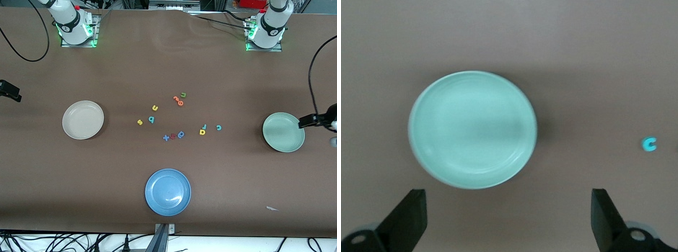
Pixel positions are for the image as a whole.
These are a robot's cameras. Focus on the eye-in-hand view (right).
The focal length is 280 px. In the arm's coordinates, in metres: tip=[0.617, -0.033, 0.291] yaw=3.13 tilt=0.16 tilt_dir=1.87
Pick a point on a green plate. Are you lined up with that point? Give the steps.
Green plate: at (472, 129)
Spot straight below the gripper: (511, 88)
Gap right in the picture ~ -0.067 m
Gap up in the picture ~ -0.071 m
Picture right, in the arm's axes = (cos(yaw), sin(yaw)) = (cos(3.13), sin(3.13)) = (-1.000, 0.012)
Picture up, in the arm's axes = (-sin(yaw), cos(yaw)) = (-0.012, -1.000)
Move = gap right * picture right + gap up * picture up = -0.067 * (-1.000, 0.012) + (-0.071) * (-0.012, -1.000) = (0.068, 0.070) m
Target = tip + move = (0.617, -0.033) + (0.068, 0.070) = (0.685, 0.037) m
Length of the move = sqrt(0.068**2 + 0.070**2) = 0.098 m
Lined up (within 0.02 m)? 0.098 >= 0.02, so no
